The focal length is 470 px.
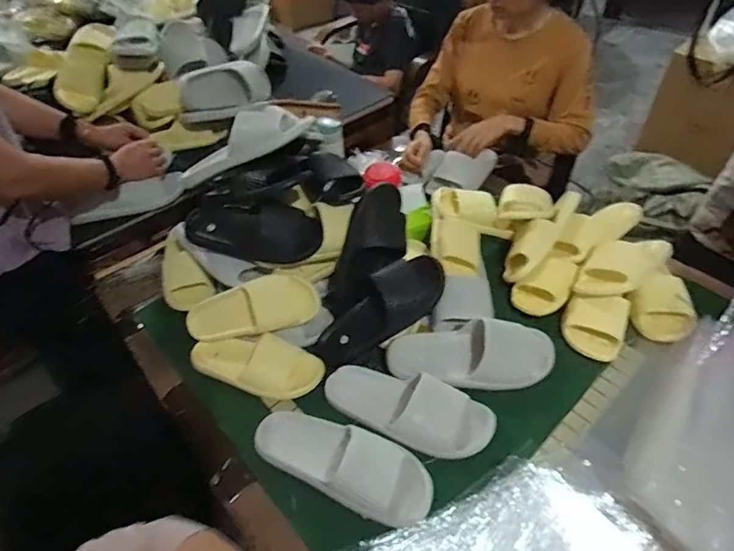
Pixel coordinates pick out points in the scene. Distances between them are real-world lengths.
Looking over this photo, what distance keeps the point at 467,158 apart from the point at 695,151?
1.270 m

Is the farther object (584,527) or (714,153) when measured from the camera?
(714,153)

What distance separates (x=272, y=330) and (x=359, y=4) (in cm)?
148.6

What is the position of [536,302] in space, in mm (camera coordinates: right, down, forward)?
(316, 51, 899)

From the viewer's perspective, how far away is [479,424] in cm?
73.8

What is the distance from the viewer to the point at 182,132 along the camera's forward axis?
114.4cm

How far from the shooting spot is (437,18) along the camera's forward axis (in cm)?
179.1

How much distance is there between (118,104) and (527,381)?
1.119m

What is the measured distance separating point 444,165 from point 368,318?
0.520 m

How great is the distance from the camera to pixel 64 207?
35.85 inches

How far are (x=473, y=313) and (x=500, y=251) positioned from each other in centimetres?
23.4

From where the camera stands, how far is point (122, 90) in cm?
113.7

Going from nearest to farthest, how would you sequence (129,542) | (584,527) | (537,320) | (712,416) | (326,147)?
(129,542), (584,527), (712,416), (537,320), (326,147)

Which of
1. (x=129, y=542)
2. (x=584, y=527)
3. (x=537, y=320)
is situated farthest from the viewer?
(x=537, y=320)

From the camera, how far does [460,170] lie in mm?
1199

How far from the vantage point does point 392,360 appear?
0.830 metres

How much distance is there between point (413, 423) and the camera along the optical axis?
72.4 cm

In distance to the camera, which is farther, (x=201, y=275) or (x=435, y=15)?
(x=435, y=15)

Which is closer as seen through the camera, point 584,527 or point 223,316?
point 584,527

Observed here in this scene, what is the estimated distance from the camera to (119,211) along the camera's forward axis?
995 mm

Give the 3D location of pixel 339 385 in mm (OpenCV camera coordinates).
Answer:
(-48, 190, 813)

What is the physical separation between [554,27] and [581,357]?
779mm

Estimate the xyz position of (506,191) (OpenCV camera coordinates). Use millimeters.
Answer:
(293, -177, 1013)
